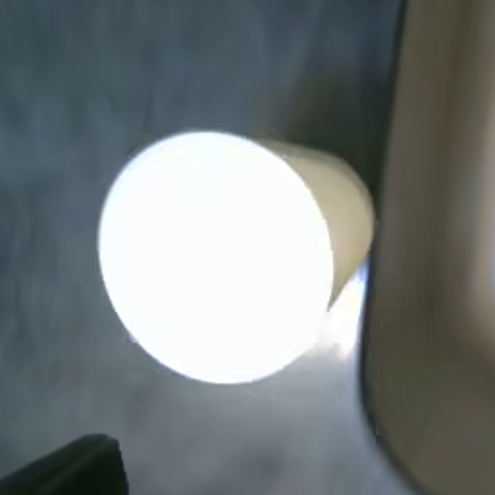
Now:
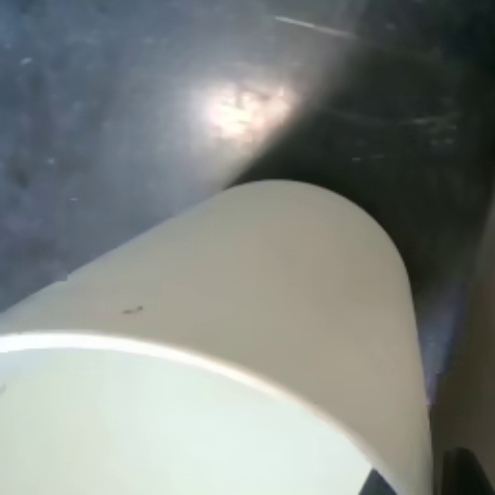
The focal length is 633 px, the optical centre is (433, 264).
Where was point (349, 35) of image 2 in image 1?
[309, 40]
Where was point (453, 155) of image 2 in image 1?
[369, 99]
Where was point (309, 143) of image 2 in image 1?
[291, 103]
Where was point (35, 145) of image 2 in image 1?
[142, 126]
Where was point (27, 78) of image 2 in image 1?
[142, 86]
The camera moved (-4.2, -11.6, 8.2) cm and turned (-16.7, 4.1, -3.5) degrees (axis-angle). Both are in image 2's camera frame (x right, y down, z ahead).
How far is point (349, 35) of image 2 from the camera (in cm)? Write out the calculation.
In image 1: (309, 40)
Lens distortion: small
Corrected for the turn = (309, 40) rotated by (16.7, -4.1, 3.5) degrees = (258, -217)
Shift in y = -217 - 35 = -252 px
Pixels from centre = -217 - 264 = -481 px
Depth = (focal length * move down - pixels from centre * move ahead) / shift = (633 * (-11.6) - (-481) * 8.2) / (-252) = (-7342.8 - (-3944.2)) / (-252) = -3398.6 / (-252) = 13.5 cm
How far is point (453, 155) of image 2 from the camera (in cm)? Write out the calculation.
In image 1: (369, 99)
Lens distortion: small
Corrected for the turn = (369, 99) rotated by (16.7, -4.1, 3.5) degrees = (329, -130)
Shift in y = -130 - 155 = -285 px
Pixels from centre = -130 - 264 = -394 px
Depth = (focal length * move down - pixels from centre * move ahead) / shift = (633 * (-11.6) - (-394) * 8.2) / (-285) = (-7342.8 - (-3230.8)) / (-285) = -4112 / (-285) = 14.4 cm
